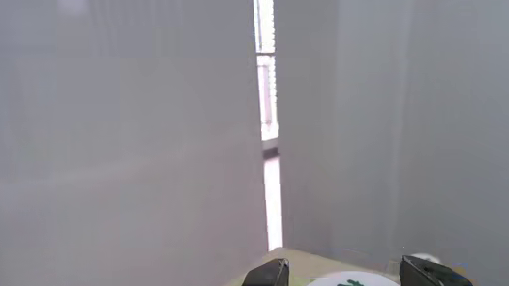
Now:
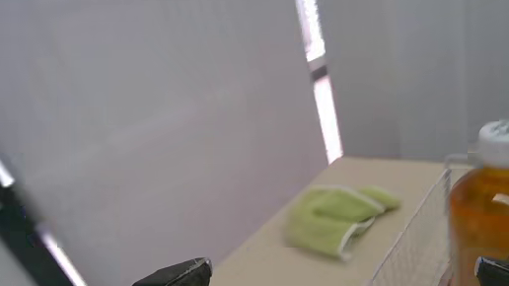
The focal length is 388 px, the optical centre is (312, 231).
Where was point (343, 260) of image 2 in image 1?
out of view
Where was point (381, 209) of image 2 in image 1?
out of view
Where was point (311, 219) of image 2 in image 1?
out of view
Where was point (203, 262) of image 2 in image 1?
on the gripper
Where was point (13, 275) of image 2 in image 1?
out of view
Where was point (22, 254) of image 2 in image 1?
out of view
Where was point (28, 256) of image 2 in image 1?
out of view
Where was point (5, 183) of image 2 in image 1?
out of view
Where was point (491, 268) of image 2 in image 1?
on the gripper
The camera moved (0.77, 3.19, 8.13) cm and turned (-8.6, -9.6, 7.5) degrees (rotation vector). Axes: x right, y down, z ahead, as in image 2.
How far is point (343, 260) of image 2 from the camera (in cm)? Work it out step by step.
Match in image 1: out of view, so can't triangulate
Estimated depth ≈ 61.8 cm
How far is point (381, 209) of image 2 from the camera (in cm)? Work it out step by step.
Match in image 1: out of view, so can't triangulate
Estimated depth ≈ 65.8 cm
